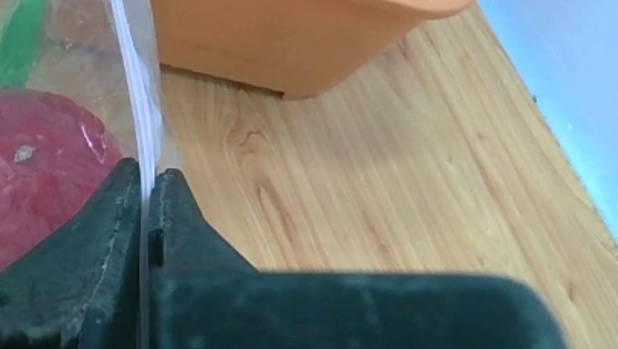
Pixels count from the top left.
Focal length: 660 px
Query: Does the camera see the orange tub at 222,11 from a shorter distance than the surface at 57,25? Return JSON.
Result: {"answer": false}
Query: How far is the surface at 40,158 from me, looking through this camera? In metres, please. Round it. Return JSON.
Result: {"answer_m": 0.19}
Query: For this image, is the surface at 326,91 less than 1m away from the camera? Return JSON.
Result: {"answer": true}
